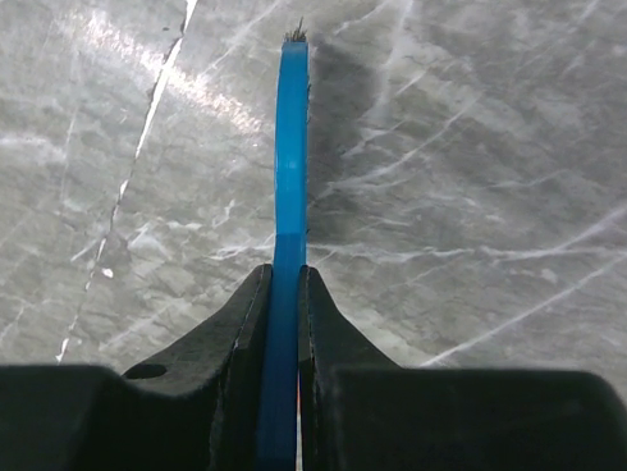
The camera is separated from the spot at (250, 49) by 21.3 centimetres.
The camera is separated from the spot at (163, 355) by 8.5 centimetres.
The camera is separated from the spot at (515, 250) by 23.2 centimetres.
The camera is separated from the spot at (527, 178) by 21.6 centimetres.
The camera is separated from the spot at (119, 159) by 25.0 centimetres.
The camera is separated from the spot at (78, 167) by 25.6 centimetres.
